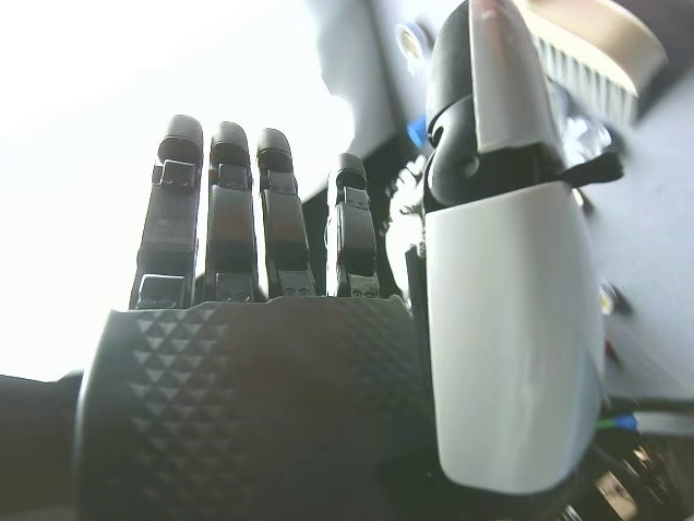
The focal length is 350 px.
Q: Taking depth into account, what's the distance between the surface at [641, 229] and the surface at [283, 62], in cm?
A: 54.2
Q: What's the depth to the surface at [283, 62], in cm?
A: 57.1
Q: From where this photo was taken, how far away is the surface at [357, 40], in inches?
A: 23.7
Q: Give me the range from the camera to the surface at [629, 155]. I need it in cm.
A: 26.5
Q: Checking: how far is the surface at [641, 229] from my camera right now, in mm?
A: 303
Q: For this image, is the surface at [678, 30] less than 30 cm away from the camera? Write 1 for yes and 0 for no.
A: 1
